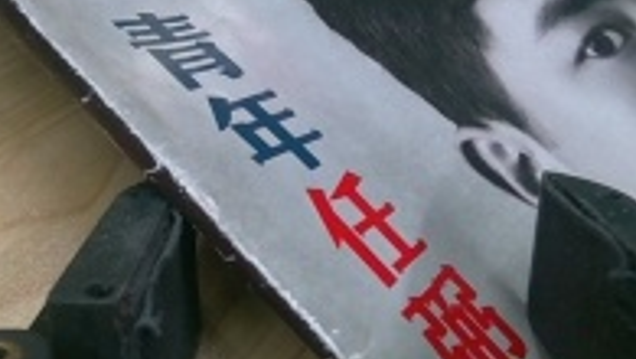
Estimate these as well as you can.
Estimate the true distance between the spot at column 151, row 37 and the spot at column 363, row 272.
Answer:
The distance separating the spot at column 151, row 37 and the spot at column 363, row 272 is roughly 4.6cm.
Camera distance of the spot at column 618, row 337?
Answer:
Looking through the camera, the spot at column 618, row 337 is about 7.6cm away.
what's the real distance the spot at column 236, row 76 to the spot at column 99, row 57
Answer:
The 3D distance between the spot at column 236, row 76 and the spot at column 99, row 57 comes to 2.0cm.
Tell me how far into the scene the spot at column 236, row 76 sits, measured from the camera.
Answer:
The spot at column 236, row 76 appears at a camera distance of 10.5cm.
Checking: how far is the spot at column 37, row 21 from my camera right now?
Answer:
Seen from the camera, the spot at column 37, row 21 lies at a depth of 8.6cm.
